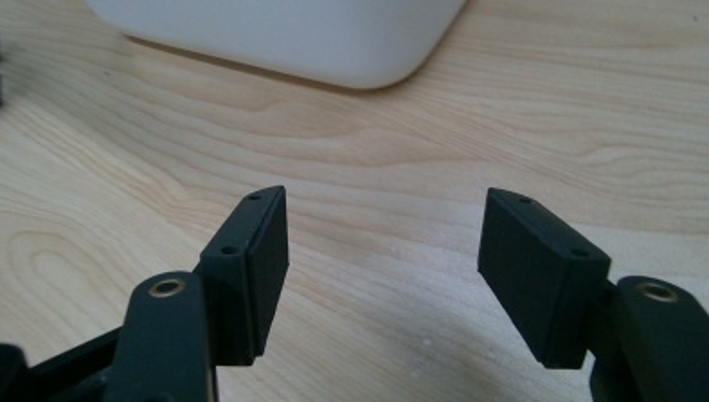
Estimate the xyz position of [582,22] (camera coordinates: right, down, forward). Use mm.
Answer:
(117, -91, 201)

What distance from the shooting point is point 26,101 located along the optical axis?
0.257 metres

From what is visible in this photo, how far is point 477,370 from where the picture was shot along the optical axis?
0.121 meters

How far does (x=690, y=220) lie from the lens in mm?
135

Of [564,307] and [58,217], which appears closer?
[564,307]

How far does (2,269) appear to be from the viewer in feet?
0.588

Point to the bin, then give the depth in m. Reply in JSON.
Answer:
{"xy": [287, 27], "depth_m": 0.176}

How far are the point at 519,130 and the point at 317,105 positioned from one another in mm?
97

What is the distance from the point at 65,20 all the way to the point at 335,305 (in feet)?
1.115

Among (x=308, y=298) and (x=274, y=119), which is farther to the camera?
(x=274, y=119)

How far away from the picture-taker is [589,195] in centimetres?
14.6

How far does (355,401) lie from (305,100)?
0.145m

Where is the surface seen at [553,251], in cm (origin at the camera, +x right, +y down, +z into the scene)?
(3.8, 1.0, 7.4)

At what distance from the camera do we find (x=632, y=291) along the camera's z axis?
0.219ft

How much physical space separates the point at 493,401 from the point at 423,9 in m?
0.150

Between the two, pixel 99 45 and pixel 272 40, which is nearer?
pixel 272 40

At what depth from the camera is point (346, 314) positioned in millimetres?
138

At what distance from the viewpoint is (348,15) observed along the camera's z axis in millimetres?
157
